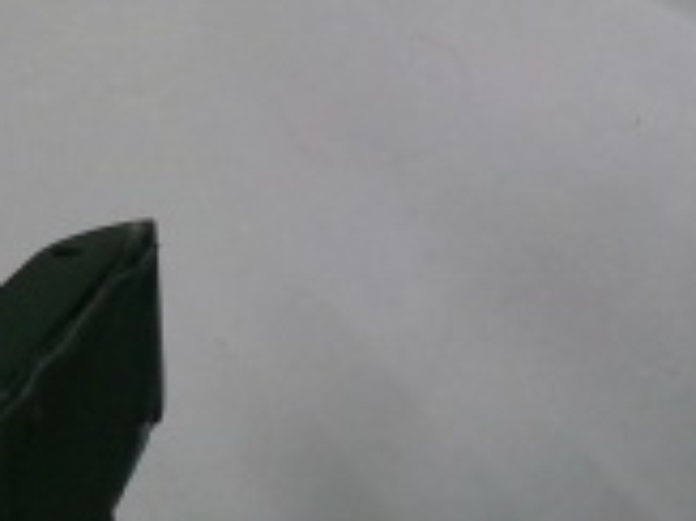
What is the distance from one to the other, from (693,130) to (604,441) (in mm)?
66

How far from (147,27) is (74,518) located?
160 millimetres

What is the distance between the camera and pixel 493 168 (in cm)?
17.2

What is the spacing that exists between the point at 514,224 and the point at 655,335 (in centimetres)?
3.2

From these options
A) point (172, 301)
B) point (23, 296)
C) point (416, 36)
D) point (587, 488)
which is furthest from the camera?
point (416, 36)

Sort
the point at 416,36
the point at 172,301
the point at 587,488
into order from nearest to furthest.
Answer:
the point at 587,488
the point at 172,301
the point at 416,36

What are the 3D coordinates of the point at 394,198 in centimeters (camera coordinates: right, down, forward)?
(0.9, -1.2, 17.2)

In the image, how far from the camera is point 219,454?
14.7 cm

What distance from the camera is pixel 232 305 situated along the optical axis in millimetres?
164

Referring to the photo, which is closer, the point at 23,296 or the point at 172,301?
the point at 23,296

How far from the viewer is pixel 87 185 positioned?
0.19 m

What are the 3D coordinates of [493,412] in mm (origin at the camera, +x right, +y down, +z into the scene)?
(23, 23, 144)

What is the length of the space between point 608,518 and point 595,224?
0.05 metres

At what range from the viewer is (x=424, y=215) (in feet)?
0.55

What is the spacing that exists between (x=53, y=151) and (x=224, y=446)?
3.22 inches

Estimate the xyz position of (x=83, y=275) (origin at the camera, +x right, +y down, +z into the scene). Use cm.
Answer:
(-2.3, 0.1, 8.4)

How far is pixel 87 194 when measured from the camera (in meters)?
0.19

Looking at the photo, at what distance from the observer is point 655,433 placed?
13.7cm

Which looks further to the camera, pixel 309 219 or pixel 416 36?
pixel 416 36

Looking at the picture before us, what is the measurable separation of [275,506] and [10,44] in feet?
0.45

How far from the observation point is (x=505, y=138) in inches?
6.93

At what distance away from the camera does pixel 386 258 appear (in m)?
0.16

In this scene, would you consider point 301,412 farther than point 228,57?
No
